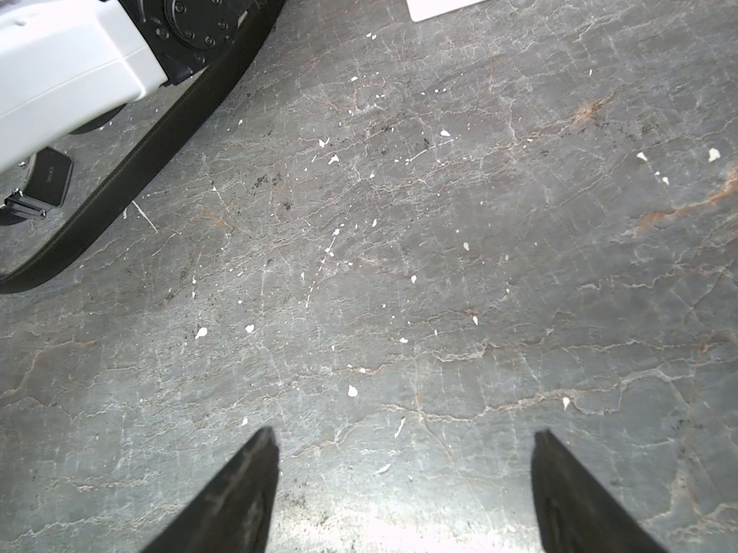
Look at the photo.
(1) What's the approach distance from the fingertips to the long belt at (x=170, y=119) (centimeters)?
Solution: about 33 centimeters
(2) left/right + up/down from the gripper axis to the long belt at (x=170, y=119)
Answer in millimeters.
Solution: left 262 millimeters; up 32 millimeters
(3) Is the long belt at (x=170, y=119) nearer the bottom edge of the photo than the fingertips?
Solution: no
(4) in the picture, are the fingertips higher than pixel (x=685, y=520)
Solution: yes
